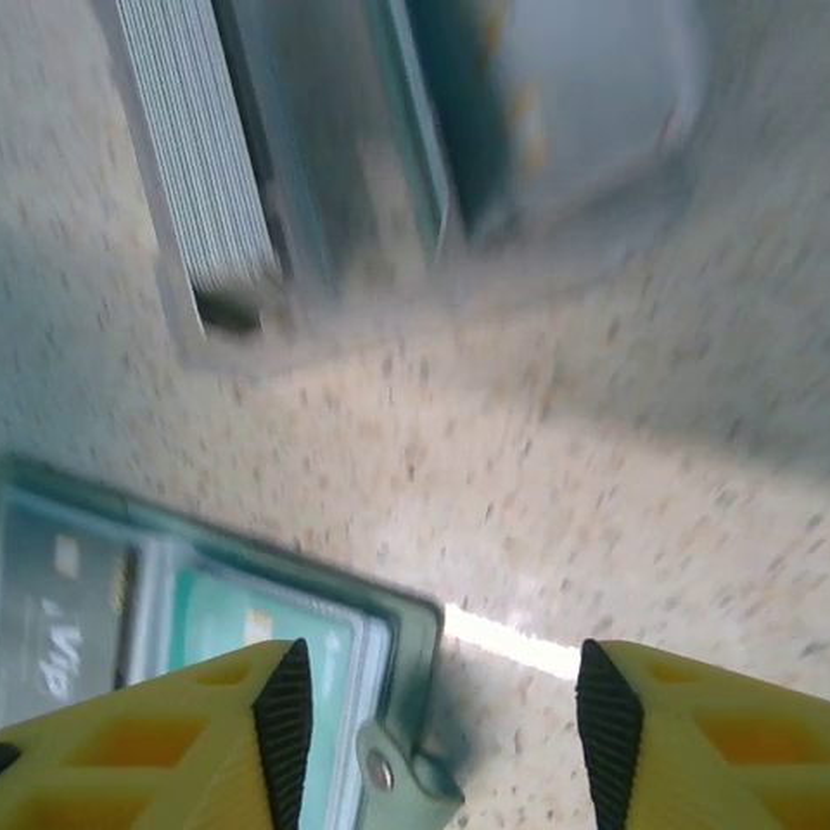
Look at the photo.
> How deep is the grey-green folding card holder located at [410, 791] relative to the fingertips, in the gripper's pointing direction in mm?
Approx. 45 mm.
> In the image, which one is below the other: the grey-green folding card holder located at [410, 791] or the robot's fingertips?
The grey-green folding card holder located at [410, 791].
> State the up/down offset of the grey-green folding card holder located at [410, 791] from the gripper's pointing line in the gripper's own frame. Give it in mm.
90 mm down.
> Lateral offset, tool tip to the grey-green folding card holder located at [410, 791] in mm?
8 mm left.
